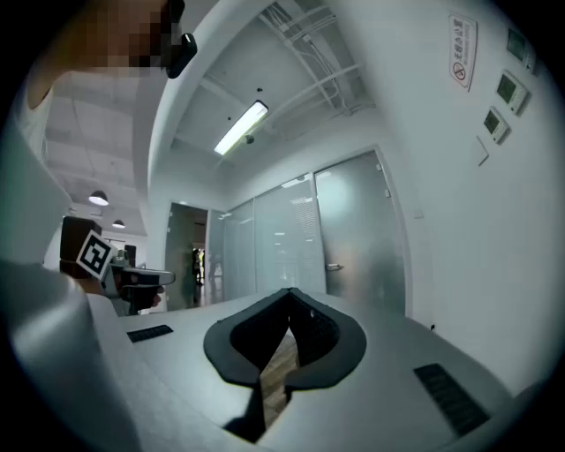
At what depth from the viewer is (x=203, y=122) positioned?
1948 millimetres

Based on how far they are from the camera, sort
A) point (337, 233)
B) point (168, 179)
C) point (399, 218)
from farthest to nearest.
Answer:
point (168, 179) → point (337, 233) → point (399, 218)

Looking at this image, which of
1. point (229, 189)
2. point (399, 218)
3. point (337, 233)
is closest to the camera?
point (399, 218)

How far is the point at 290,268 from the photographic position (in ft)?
5.546

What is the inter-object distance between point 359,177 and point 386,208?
1.506 ft

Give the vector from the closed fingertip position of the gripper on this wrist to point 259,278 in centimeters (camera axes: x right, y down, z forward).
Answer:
(-40.4, 81.1, 187.2)

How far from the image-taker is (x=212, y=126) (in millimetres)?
2089

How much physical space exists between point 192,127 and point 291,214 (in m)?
2.621

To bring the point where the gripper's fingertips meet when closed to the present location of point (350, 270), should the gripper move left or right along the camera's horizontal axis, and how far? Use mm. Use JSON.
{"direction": "right", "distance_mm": 684}

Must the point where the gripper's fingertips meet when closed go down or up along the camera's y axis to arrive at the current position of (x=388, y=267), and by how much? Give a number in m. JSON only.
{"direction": "down", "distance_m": 0.374}

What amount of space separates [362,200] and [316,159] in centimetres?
85.4

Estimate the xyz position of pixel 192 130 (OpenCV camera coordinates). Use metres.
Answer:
(-1.859, -1.873, 2.044)

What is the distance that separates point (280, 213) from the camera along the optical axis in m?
1.945

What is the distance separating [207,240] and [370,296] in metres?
2.808

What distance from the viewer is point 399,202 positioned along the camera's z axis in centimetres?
105.4

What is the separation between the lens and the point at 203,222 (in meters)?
2.564

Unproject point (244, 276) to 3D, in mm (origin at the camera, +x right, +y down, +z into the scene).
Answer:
(-724, 938, 2194)

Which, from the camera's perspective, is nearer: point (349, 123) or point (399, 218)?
point (399, 218)

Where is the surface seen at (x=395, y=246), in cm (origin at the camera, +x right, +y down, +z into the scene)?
(105.0, 22.3, 104.9)

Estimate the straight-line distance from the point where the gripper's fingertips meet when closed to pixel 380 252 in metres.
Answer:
1.408

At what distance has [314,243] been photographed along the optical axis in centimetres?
155.1

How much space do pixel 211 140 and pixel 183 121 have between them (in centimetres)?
71.6

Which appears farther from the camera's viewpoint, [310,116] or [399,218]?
[310,116]

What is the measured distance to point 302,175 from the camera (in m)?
1.802

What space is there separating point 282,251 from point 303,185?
3.076 ft

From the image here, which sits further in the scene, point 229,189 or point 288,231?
point 229,189

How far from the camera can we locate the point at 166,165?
2030mm
